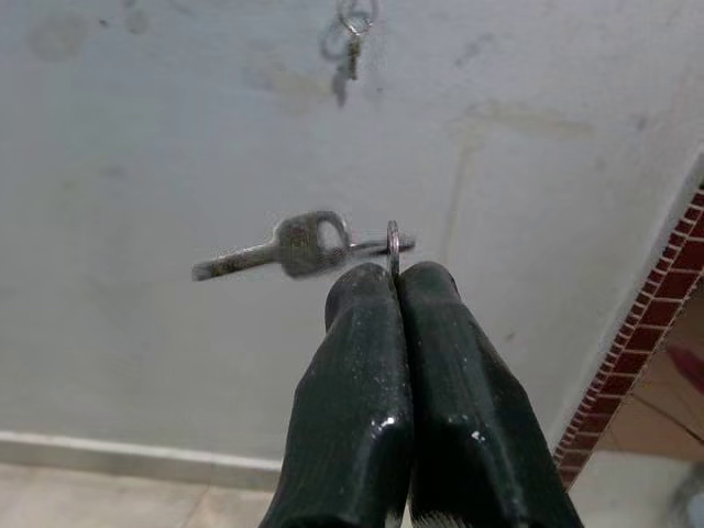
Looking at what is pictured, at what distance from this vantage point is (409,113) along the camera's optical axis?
0.54 metres

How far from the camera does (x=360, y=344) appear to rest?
0.214 feet

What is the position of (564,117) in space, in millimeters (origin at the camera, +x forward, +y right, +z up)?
(530, 258, 166)

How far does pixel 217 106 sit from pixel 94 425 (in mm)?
673

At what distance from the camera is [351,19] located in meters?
0.49

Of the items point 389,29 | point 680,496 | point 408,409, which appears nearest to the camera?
point 408,409

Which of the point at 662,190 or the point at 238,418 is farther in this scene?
the point at 238,418

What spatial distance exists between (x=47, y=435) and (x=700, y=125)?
116.6cm

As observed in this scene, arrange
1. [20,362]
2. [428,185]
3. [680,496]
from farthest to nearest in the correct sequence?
1. [680,496]
2. [20,362]
3. [428,185]

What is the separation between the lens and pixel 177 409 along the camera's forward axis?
0.82m

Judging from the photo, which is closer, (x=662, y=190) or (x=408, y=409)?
(x=408, y=409)

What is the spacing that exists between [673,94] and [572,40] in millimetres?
139

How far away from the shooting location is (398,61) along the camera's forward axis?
0.51m

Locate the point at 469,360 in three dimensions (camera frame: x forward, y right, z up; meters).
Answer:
(0.063, 0.017, -0.015)

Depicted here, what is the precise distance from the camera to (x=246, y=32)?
49.6 centimetres

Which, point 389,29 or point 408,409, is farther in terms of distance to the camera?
point 389,29

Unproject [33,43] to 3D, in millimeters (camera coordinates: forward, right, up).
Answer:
(512, -356, 242)

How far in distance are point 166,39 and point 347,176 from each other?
0.842 feet

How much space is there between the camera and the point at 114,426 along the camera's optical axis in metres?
0.85

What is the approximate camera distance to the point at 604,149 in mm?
546

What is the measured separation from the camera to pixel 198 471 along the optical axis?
0.89 meters

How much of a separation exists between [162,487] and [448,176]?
0.81 meters

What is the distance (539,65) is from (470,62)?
0.256 feet
